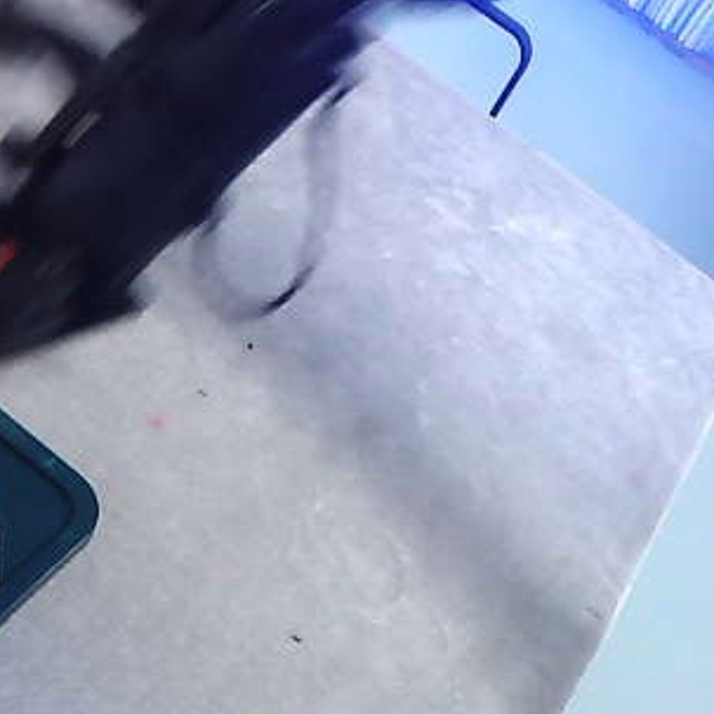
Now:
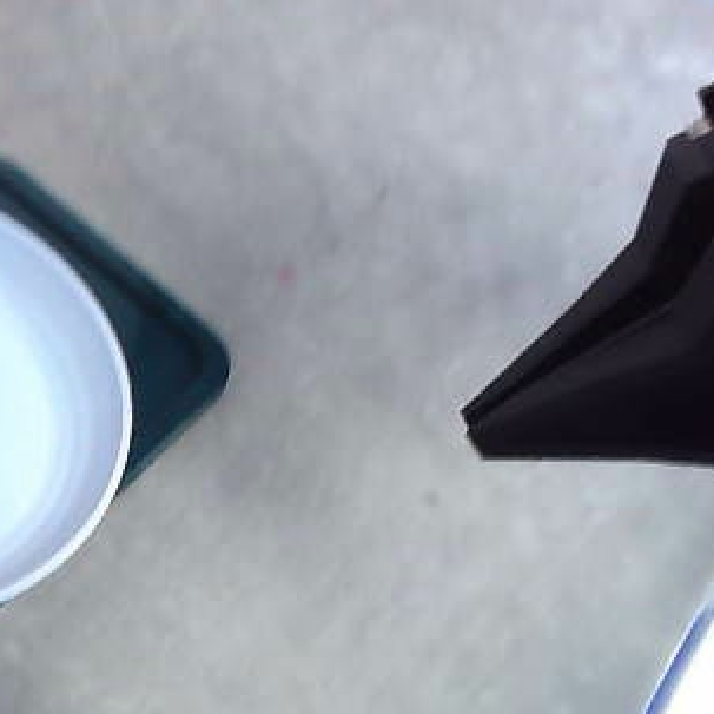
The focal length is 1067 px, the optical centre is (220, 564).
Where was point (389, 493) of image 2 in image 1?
[254, 632]
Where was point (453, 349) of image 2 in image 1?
[316, 493]
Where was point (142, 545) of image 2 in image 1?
[8, 690]
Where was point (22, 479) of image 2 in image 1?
out of view
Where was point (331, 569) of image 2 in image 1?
[196, 708]
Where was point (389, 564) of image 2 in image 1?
[254, 702]
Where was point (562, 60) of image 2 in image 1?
[416, 224]
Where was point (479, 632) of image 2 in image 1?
out of view
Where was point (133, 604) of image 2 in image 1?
out of view
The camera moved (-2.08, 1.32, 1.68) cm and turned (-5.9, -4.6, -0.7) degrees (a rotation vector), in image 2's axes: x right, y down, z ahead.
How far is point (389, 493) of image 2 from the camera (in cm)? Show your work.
Match in image 1: (254, 632)
Lens distortion: small
With the camera's turn undone = (254, 632) rotated by (5.9, 4.6, 0.7) degrees = (340, 523)
Disparity in x = 340 - 389 = -49 px
Pixels from centre = 340 - 220 = 120 px
Depth = (focal length × move right - pixels from centre × move ahead) / disparity = (1067 × (-2.08) - 120 × 1.68) / (-49) = (-2219.36 - 201.6) / (-49) = -2420.96 / (-49) = 49.4 cm
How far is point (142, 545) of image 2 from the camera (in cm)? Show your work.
Match in image 1: (8, 690)
Lens distortion: small
With the camera's turn undone = (8, 690) rotated by (5.9, 4.6, 0.7) degrees = (96, 577)
Disparity in x = 96 - 142 = -46 px
Pixels from centre = 96 - 220 = -124 px
Depth = (focal length × move right - pixels from centre × move ahead) / disparity = (1067 × (-2.08) - (-124) × 1.68) / (-46) = (-2219.36 - (-208.32)) / (-46) = -2011.04 / (-46) = 43.7 cm
